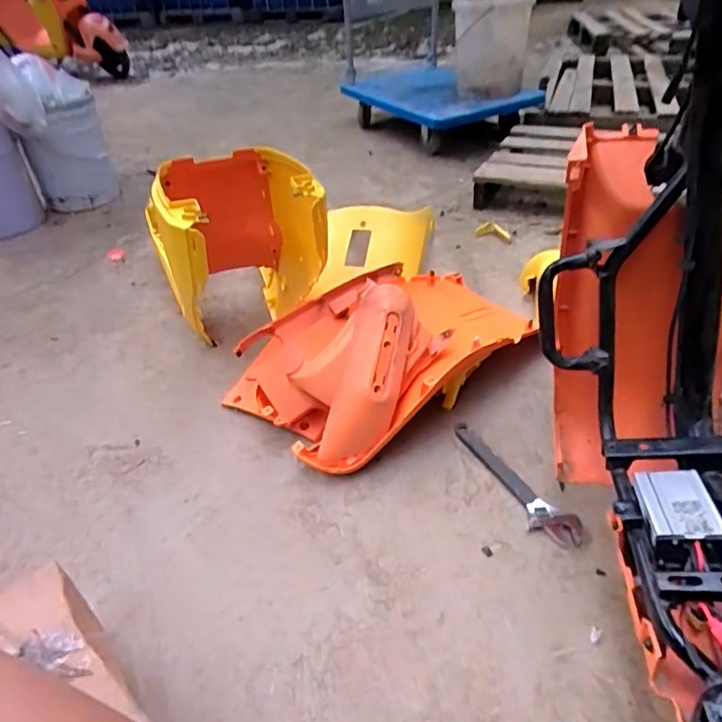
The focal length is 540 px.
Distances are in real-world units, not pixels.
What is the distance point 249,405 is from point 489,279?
74.1cm

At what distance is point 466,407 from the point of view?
1.090m

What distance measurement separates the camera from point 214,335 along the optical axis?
1.397 m

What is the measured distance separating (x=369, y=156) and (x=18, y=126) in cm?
129.5

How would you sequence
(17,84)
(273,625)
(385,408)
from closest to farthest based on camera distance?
(273,625) < (385,408) < (17,84)

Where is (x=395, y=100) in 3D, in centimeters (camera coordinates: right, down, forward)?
(15.0, -113.3, 237.2)

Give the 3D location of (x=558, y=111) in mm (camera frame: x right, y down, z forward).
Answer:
(818, -1032, 2253)

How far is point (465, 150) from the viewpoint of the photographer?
2233 millimetres

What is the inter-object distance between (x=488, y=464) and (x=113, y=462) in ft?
2.249

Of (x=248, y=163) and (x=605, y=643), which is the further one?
(x=248, y=163)

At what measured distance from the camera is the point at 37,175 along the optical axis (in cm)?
206.8

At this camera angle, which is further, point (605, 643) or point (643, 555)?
point (605, 643)

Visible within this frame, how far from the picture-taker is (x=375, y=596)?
780 millimetres

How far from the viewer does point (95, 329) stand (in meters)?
1.411

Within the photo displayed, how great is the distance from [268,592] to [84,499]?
0.404 metres

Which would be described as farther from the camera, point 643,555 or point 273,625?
point 273,625

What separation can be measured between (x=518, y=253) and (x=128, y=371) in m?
1.087

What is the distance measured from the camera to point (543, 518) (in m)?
0.851

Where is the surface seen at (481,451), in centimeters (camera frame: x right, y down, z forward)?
(21.8, 16.3, 98.7)

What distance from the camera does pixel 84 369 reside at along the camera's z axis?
1338mm

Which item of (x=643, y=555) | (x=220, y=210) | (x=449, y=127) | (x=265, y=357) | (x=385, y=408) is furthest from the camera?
(x=449, y=127)

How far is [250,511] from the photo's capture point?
0.918 m

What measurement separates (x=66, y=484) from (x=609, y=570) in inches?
36.84
